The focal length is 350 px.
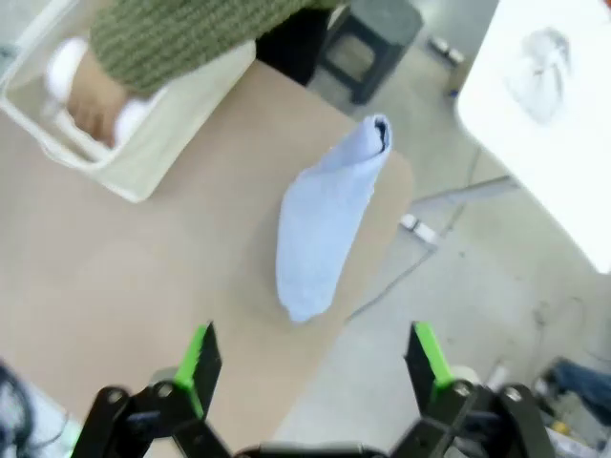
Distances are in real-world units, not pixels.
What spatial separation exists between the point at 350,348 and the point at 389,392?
305 mm

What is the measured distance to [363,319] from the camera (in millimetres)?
1423

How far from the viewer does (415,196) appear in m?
1.496

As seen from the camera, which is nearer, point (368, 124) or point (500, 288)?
point (368, 124)

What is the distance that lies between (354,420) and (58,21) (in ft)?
5.383

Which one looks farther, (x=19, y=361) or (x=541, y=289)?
(x=541, y=289)

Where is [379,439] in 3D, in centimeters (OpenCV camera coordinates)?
(34.4, 94.9, 142.5)

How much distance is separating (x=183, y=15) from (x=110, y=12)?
0.081 m

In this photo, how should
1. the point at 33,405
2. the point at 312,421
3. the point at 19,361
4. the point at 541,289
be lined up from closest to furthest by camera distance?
the point at 19,361 < the point at 33,405 < the point at 312,421 < the point at 541,289

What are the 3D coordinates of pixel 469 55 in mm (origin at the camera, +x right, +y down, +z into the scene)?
(910, -1021, 1606)

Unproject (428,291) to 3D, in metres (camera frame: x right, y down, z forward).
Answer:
(0.549, 0.241, 1.493)

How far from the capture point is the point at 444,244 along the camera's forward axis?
1.521 metres

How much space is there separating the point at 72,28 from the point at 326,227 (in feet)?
1.379

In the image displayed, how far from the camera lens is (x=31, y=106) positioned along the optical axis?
1.104ft

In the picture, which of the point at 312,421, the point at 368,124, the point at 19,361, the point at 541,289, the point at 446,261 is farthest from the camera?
the point at 541,289

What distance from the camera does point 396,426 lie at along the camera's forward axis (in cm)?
144.5

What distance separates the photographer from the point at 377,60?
3.755 feet

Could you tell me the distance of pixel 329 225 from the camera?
0.350 meters

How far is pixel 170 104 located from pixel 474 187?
84.5cm

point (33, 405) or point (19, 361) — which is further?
point (33, 405)

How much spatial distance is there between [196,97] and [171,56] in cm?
10.7

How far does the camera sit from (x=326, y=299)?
1.418 feet

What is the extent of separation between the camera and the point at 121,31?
0.241 m
